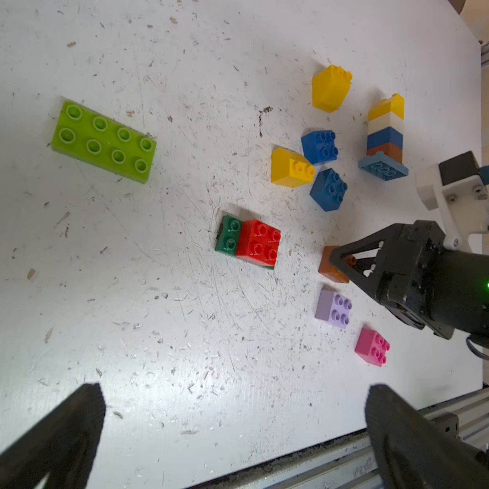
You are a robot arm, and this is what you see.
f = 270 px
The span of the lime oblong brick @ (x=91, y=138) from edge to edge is 0.034 m.
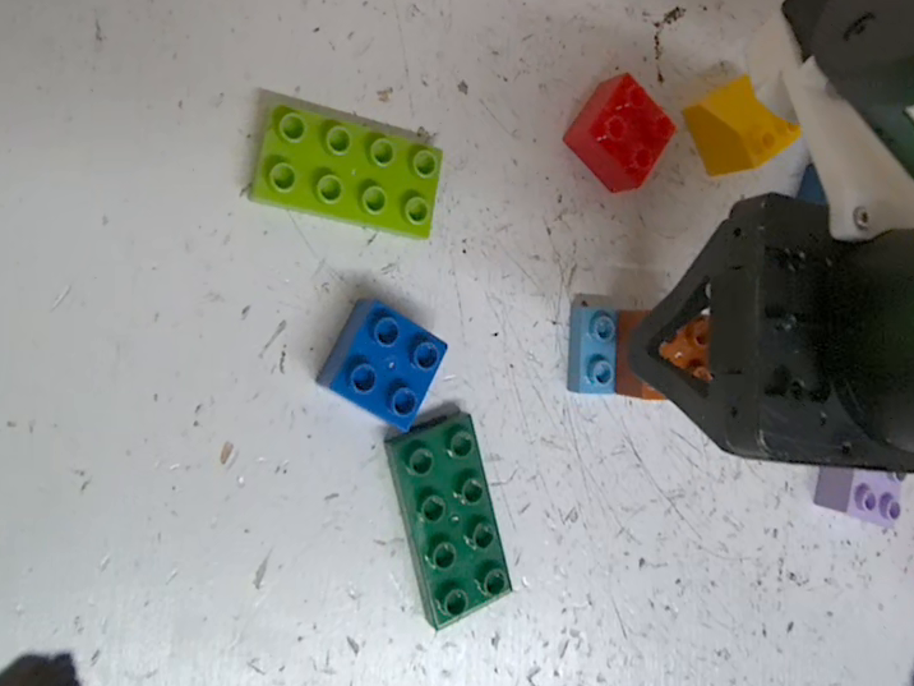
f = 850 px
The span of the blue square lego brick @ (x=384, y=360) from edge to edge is 0.035 m.
